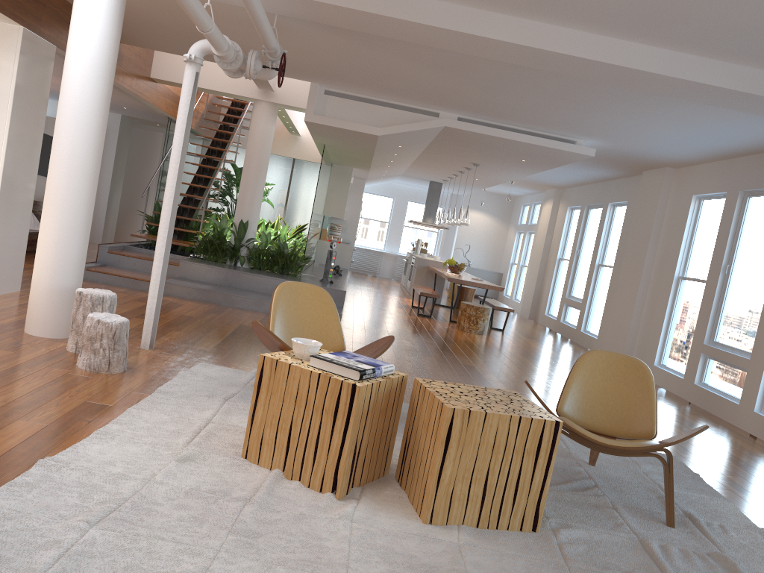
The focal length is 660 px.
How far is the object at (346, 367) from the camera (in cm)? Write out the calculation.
Edge pixels: (312, 355), (387, 375)
Physical span ~ 36.6 cm
Apparent span = sqrt((387 - 312)**2 + (375 - 355)**2) = 78 px
Distance = focal length * physical span / apparent span = 660 * 36.6 / 78 = 309.7 cm
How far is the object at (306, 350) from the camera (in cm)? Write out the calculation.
Edge pixels: (292, 345), (322, 345)
Physical span ~ 14.3 cm
Apparent span = 322 - 292 = 30 px
Distance = focal length * physical span / apparent span = 660 * 14.3 / 30 = 314.6 cm
